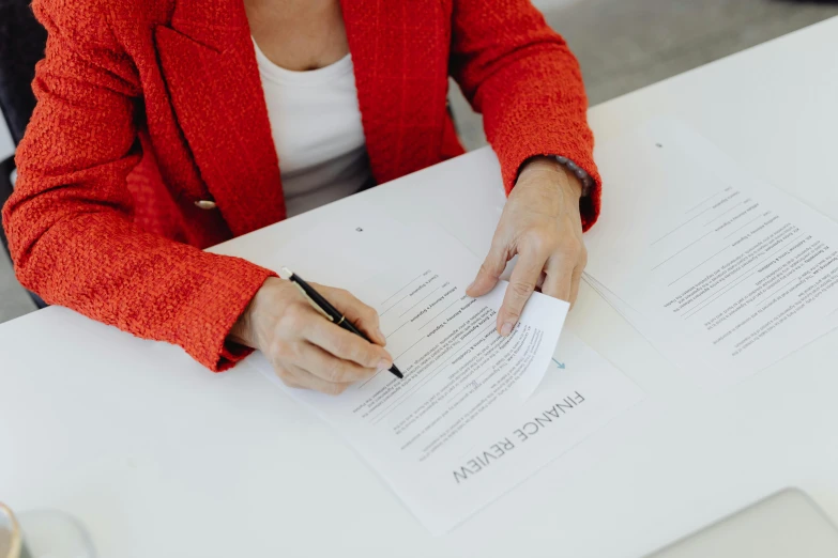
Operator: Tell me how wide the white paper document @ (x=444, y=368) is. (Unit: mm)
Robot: 183
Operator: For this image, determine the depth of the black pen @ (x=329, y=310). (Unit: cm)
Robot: 74.8
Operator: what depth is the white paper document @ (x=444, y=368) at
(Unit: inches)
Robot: 30.2
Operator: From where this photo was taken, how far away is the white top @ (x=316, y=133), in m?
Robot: 1.007
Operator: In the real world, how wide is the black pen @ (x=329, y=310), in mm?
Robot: 9
